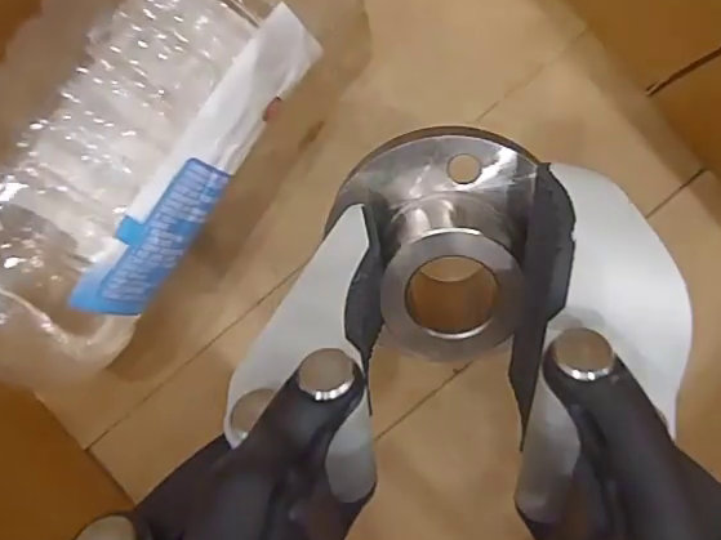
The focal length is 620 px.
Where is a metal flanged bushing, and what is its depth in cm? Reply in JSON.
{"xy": [446, 195], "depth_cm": 12.9}
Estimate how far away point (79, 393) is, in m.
0.206
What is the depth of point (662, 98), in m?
0.197
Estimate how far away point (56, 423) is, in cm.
20.5
